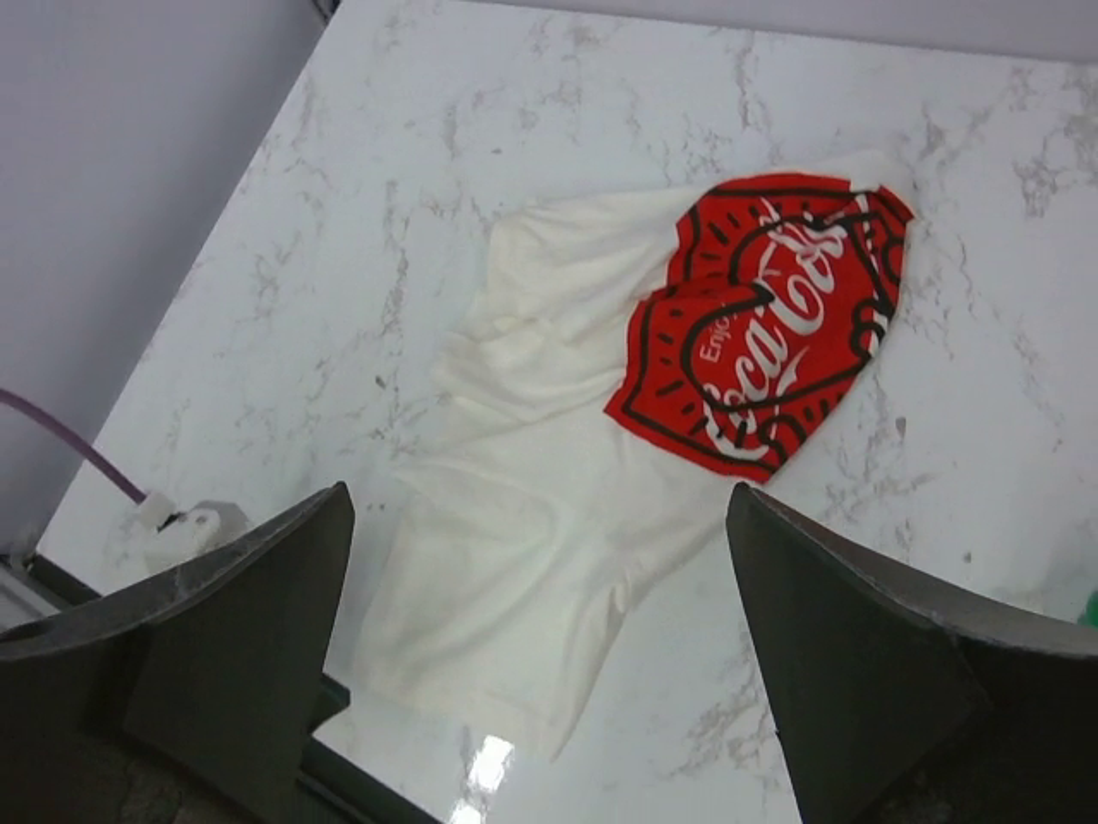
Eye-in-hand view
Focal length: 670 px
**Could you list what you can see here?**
There is a white shirt with a red Coca-Cola print, a marble-patterned surface, a purple cable, two dark gripper fingers and a bit of something green at the right edge.

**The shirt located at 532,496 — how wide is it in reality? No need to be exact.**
roughly 29 cm

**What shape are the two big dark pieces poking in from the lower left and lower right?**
Wedges tapering to a tip

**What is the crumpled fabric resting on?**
It is lying on a white surface with a grey marble pattern.

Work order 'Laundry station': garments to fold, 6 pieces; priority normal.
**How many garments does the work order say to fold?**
6 pieces

